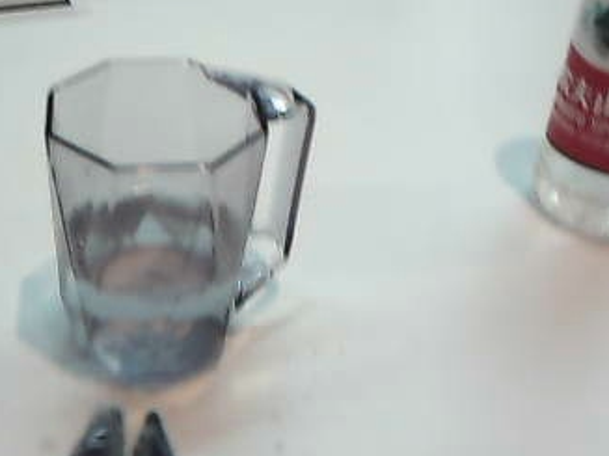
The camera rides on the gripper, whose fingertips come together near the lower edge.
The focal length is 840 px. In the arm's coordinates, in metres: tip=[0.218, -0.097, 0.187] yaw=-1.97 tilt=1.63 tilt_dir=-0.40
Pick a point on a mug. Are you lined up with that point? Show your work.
Mug: pixel (161, 214)
Where the gripper would land if it went straight down: below the image
Error right in the image ≈ -0.008 m
Error up in the image ≈ 0.164 m
Image right, in the arm's axes = (cos(yaw), sin(yaw)) = (cos(-1.97), sin(-1.97)) = (-0.389, -0.921)
Image up, in the arm's axes = (-sin(yaw), cos(yaw)) = (0.921, -0.389)
Move = error right × image right + error up × image up = -0.008 × (-0.389, -0.921) + 0.164 × (0.921, -0.389) = (0.154, -0.056) m
Target = tip + move = (0.218, -0.097) + (0.154, -0.056) = (0.372, -0.153) m
Length of the move = √(0.154² + (-0.056)²) = 0.164 m
Lined up (within 0.02 m)? 0.164 ≥ 0.02, so no
